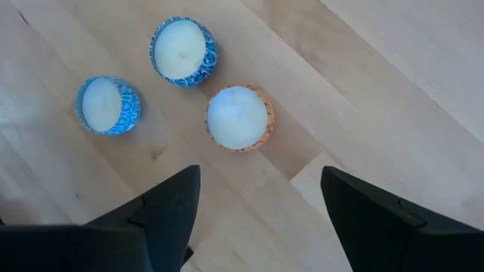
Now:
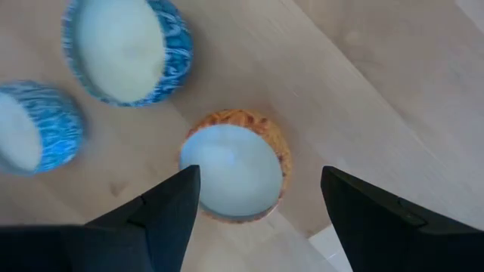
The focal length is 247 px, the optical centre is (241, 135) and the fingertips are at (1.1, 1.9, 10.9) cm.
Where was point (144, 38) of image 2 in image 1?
[193, 46]
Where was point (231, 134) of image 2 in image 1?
[239, 94]
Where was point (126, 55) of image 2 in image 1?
[182, 55]
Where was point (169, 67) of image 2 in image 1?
[206, 59]
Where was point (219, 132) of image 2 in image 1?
[232, 93]
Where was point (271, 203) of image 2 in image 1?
[260, 137]
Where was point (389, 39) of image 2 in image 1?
[326, 48]
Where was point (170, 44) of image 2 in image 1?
[208, 46]
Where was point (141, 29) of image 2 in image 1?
[192, 41]
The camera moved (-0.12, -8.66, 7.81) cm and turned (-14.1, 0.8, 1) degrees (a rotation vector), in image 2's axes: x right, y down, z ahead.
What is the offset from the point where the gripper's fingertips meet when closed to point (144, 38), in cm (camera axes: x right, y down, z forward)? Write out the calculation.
Same point in image 1: (193, 46)
Lens distortion: small
With the camera's turn undone = (193, 46) rotated by (14.1, -0.8, -1) degrees = (180, -30)
Parallax in y = -30 - 38 = -68 px
Pixels from centre = -30 - 135 = -165 px
Depth = (focal length * move down - pixels from centre * move ahead) / parallax = (247 * (-8.66) - (-165) * 7.81) / (-68) = (-2139.02 - (-1288.65)) / (-68) = -850.37 / (-68) = 12.5 cm
Right of the camera = (x - centre x) * depth / focal length = (144 - 241) * 12.5 / 247 = -4.9 cm
Down from the camera = (y - centre y) * depth / focal length = (38 - 135) * 12.5 / 247 = -4.9 cm
From the fingertips = (right, down, depth) - fingertips = (-4.9, -4.9, 12.5) - (1.1, 1.9, 10.9) = (-6.0, -6.8, 1.6) cm
If I closed now, would that point be between the fingertips? no
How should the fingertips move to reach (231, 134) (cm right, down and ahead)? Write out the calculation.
Same point in image 1: (239, 94)
Lens distortion: small
With the camera's turn undone = (239, 94) rotated by (14.1, -0.8, -1) degrees = (234, 28)
Parallax in y = 28 - 134 = -106 px
Pixels from centre = 28 - 135 = -107 px
Depth = (focal length * move down - pixels from centre * move ahead) / parallax = (247 * (-8.66) - (-107) * 7.81) / (-106) = (-2139.02 - (-835.67)) / (-106) = -1303.35 / (-106) = 12.3 cm
Right of the camera = (x - centre x) * depth / focal length = (231 - 241) * 12.3 / 247 = -0.5 cm
Down from the camera = (y - centre y) * depth / focal length = (134 - 135) * 12.3 / 247 = 0.0 cm
From the fingertips = (right, down, depth) - fingertips = (-0.5, 0.0, 12.3) - (1.1, 1.9, 10.9) = (-1.6, -1.9, 1.4) cm
If I closed now, would that point be between the fingertips? no
